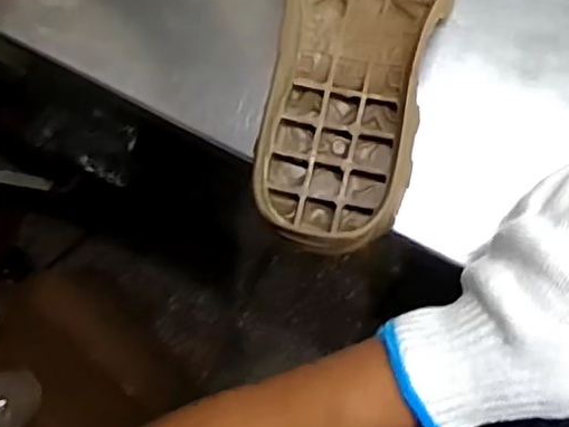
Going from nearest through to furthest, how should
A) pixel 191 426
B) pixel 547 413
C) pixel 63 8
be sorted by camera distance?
pixel 547 413, pixel 191 426, pixel 63 8

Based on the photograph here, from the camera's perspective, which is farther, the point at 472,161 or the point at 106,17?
the point at 106,17

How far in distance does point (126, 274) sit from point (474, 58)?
824mm

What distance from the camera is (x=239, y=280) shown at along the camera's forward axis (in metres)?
1.101

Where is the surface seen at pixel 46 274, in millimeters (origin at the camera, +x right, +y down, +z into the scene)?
(-379, 97, 1103)

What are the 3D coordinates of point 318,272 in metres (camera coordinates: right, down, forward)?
(0.053, 0.094, 1.117)

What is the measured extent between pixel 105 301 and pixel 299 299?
0.317m

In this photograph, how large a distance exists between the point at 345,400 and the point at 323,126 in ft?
0.529

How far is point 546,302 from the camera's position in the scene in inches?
12.42

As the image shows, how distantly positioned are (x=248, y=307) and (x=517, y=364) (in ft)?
2.635

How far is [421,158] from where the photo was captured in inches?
16.98

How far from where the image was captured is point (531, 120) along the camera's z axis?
1.389 feet

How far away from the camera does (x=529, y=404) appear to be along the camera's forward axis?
0.327 m

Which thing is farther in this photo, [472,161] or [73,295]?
[73,295]

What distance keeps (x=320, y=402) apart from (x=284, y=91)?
181mm

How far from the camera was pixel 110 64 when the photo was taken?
1.531ft

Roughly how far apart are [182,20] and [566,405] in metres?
0.338

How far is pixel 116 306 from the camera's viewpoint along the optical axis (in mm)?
1141

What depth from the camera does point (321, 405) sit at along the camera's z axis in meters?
0.353

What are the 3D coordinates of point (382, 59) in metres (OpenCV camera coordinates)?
(0.058, -0.090, 0.418)

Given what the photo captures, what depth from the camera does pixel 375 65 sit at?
41.8 centimetres

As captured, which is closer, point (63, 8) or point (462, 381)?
point (462, 381)

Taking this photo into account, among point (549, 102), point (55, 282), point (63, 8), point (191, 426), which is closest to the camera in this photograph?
point (191, 426)
